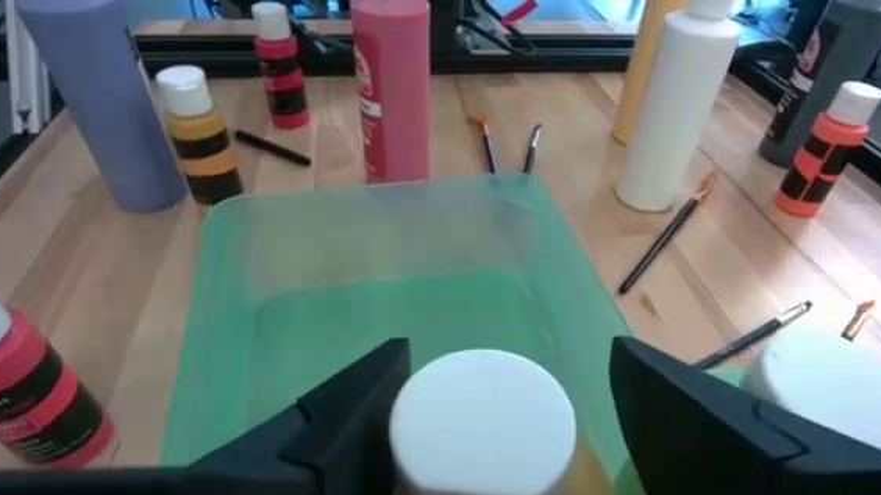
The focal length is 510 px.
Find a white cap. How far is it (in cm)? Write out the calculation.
Location: (183, 85)
Opposite edges: (177, 65), (191, 116)
Span in pixels = √((191 - 177)² + (116 - 65)²) = 53 px
Actual span ≈ 3.2 cm
Depth = focal length · actual span / span in pixels = 510 · 3.2 / 53 = 30.8 cm
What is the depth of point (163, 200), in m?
0.36
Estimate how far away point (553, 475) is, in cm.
6.7
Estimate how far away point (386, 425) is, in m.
0.08
